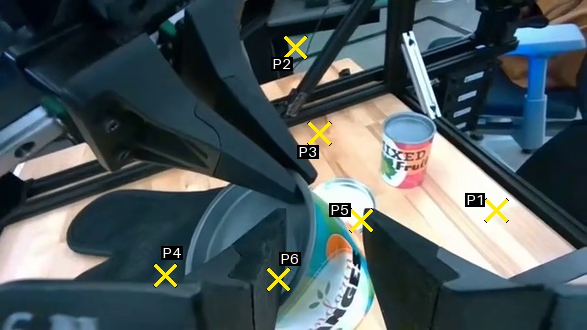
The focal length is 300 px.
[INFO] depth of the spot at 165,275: 357 millimetres
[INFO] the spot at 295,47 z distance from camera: 906 millimetres
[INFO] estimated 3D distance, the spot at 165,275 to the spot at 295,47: 759 millimetres
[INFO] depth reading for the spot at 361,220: 280 millimetres
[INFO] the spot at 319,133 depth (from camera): 522 millimetres
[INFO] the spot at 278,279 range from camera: 84 millimetres
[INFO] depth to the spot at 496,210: 368 millimetres
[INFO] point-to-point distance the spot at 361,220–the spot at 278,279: 207 millimetres
